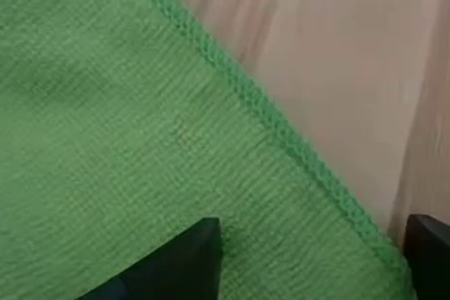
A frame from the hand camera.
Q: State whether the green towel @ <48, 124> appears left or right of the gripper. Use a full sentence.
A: To reach the green towel @ <48, 124>, the hand has to go left.
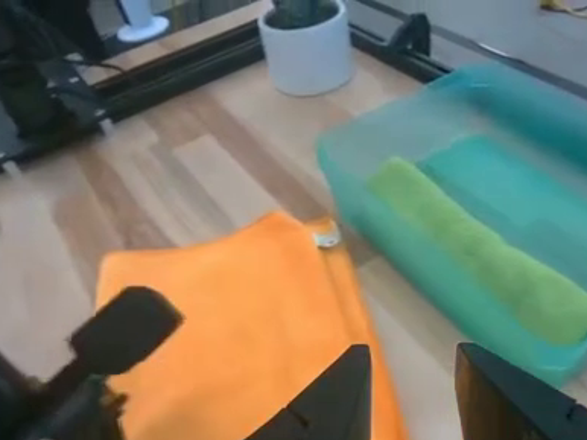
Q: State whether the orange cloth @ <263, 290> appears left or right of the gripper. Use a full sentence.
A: To reach the orange cloth @ <263, 290>, the hand has to go left.
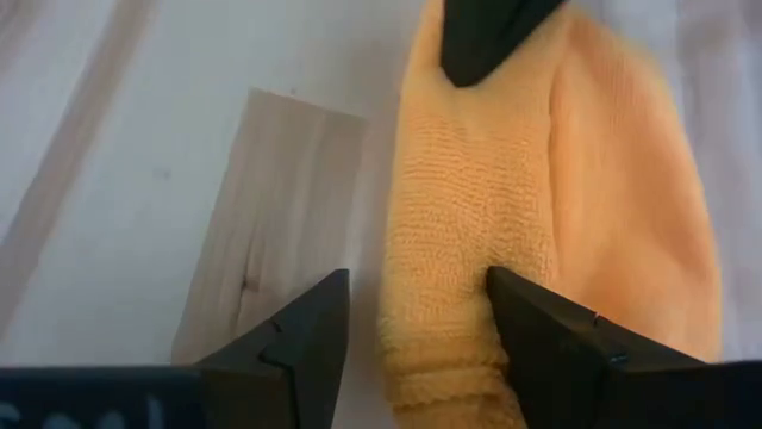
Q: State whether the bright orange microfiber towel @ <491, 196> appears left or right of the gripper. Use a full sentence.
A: To reach the bright orange microfiber towel @ <491, 196>, the hand has to go right.
